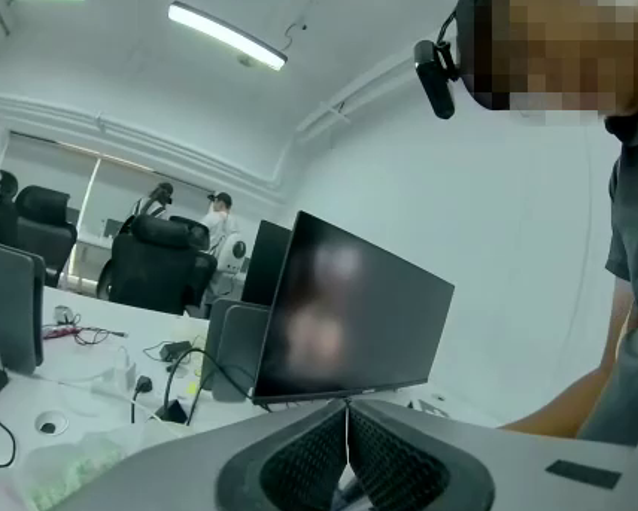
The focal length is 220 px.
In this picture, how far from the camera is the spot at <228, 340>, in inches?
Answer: About 17.5 in.
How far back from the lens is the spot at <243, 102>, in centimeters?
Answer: Estimated at 256.6 cm.
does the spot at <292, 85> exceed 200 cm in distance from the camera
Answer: yep
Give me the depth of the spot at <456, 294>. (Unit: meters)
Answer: The camera is 1.000 m from the spot at <456, 294>.
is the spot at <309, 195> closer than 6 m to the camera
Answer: yep
